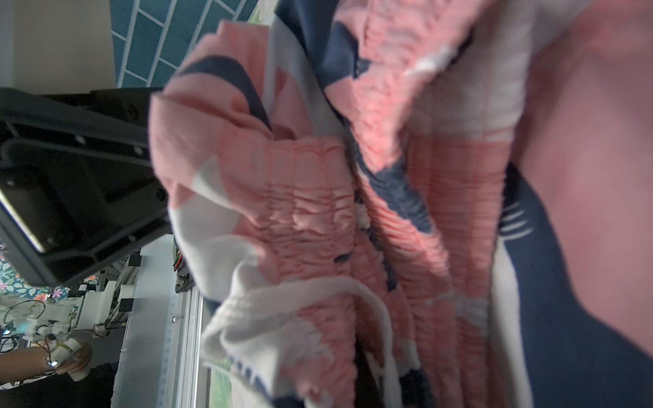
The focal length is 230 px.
Q: How far away from the viewer does point (254, 66) sit in millimeters?
A: approx. 72 millimetres
Q: Depth reading at the gathered waistband @ (318, 198) in millimeters?
A: approx. 65 millimetres
Q: How long would a straight line from point (199, 209) to point (476, 375) be in millimeters?
A: approx. 95 millimetres
Q: Find the distance between point (254, 78) and the camera. Give it in millimeters.
A: approx. 73 millimetres
Q: what is distance of point (476, 375) to the camera
Give it in millimeters.
A: approx. 72 millimetres
